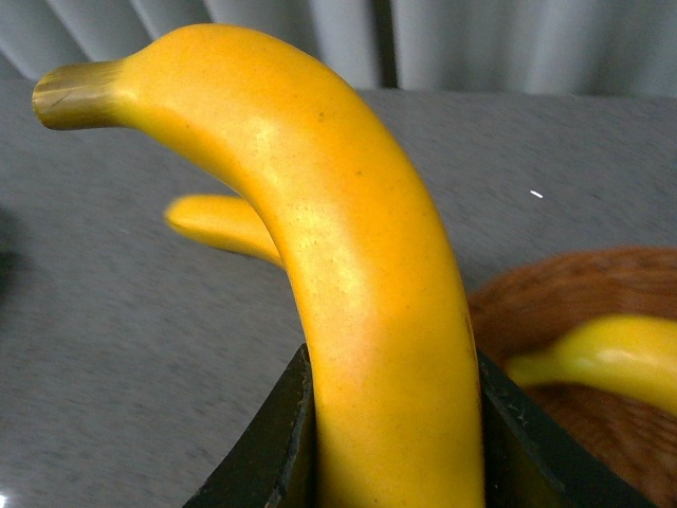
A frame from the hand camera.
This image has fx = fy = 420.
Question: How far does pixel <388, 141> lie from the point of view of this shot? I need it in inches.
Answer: 3.3

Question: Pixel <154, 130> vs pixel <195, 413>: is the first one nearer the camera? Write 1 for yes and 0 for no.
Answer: 1

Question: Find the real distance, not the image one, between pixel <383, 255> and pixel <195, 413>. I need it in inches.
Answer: 8.9

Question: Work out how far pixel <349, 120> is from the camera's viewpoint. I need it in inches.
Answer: 3.2

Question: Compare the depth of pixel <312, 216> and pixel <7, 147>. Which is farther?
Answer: pixel <7, 147>

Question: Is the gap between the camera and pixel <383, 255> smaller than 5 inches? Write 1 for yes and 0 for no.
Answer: 1

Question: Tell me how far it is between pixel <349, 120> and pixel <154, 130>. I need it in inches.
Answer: 1.8

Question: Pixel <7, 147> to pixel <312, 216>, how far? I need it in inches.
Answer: 21.4

